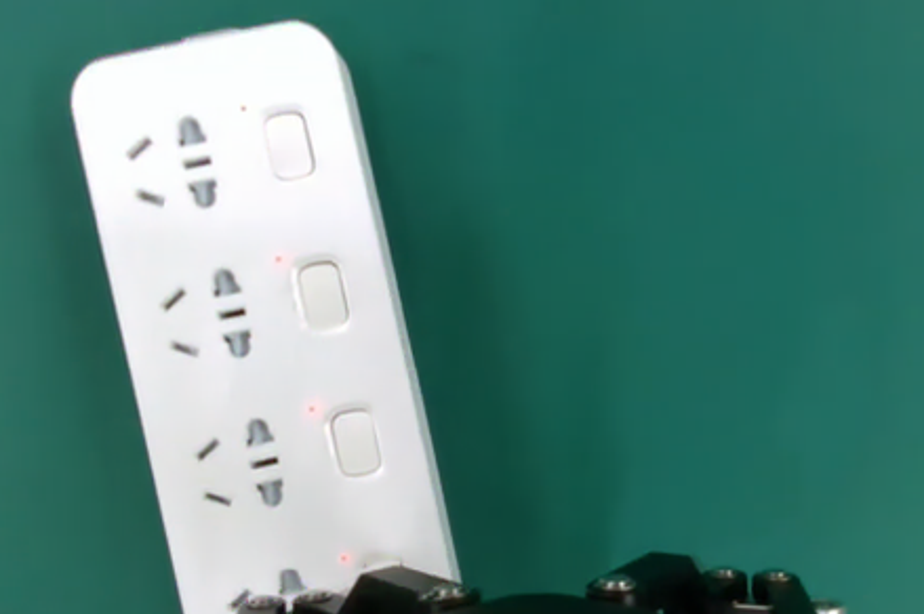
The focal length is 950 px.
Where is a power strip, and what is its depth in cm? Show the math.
Location: (219, 129)
Endpoints: (127, 351), (396, 291)
Span in pixels = √((396 - 127)² + (351 - 291)²) = 276 px
Real span ≈ 7.4 cm
Distance from the camera = focal length · real span / span in pixels = 950 · 7.4 / 276 = 25.5 cm
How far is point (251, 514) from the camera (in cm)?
26.1
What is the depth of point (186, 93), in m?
0.259
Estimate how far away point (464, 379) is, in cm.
29.1
